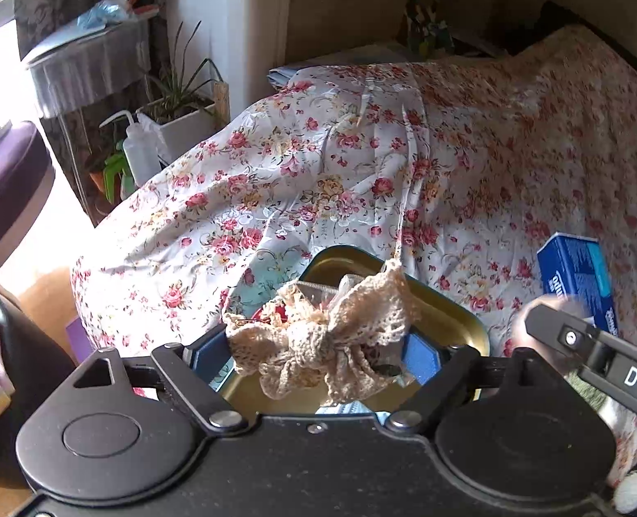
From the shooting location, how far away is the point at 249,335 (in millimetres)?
123

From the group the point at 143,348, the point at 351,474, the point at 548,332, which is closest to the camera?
the point at 351,474

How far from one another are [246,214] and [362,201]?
132 millimetres

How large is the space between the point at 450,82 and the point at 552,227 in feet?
0.962

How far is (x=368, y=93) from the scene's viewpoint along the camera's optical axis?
0.332m

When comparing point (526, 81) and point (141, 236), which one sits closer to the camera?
point (141, 236)

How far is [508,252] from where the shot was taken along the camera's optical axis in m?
0.337

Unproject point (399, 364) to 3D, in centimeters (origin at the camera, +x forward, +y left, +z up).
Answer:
(12.2, -3.4, -4.5)

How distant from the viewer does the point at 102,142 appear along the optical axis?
0.711 m

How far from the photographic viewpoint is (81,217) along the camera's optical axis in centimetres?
76.8

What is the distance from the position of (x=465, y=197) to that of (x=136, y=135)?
525 millimetres

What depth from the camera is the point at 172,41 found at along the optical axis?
512 millimetres

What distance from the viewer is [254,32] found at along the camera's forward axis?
327 millimetres

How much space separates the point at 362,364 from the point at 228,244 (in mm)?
231

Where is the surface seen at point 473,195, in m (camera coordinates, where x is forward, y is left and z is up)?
(0.352, -0.199, 0.080)

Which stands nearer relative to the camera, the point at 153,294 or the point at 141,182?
the point at 153,294

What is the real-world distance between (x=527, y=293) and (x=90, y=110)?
3.557 feet

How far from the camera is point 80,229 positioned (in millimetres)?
745

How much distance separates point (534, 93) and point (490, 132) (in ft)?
0.868

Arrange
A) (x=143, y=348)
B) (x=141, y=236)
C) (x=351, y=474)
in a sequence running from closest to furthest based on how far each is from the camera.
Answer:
(x=351, y=474), (x=143, y=348), (x=141, y=236)

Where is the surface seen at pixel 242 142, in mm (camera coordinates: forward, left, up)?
(345, 91, 139)

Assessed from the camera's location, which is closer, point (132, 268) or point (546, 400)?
point (546, 400)

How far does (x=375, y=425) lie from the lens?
0.059 meters
